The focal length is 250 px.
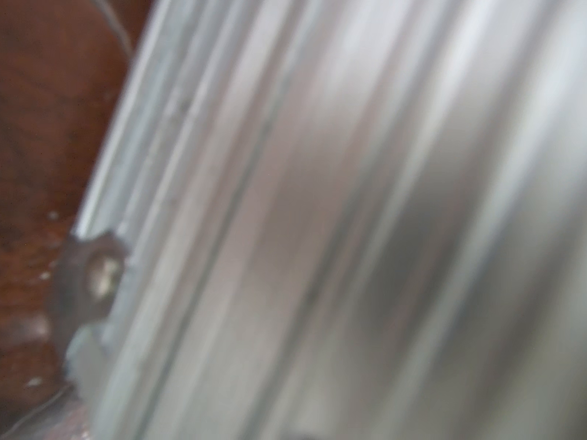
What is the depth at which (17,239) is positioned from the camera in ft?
0.13

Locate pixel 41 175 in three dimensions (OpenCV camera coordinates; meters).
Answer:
(-0.043, -0.007, 0.039)

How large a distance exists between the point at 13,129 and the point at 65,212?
15 millimetres

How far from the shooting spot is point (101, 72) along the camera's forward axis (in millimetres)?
40

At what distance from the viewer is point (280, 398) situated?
0.171 ft

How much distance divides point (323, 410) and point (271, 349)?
0.033 ft

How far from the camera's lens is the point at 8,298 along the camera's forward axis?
4.1cm

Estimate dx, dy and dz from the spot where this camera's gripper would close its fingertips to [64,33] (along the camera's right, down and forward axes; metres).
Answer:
(-0.028, -0.076, -0.061)

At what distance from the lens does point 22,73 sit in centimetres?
3.3

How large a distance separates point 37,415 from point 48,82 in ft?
0.23

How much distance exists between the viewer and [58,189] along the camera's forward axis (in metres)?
0.04

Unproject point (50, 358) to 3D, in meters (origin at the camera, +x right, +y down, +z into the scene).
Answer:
(-0.055, 0.029, 0.052)

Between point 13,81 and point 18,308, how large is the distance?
1.50 inches

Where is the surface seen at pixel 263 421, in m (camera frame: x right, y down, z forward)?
(-0.006, 0.039, 0.051)

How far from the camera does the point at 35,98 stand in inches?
1.36

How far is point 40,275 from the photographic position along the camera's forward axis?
44 millimetres

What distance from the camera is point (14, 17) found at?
3.0cm

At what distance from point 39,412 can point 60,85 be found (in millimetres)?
70
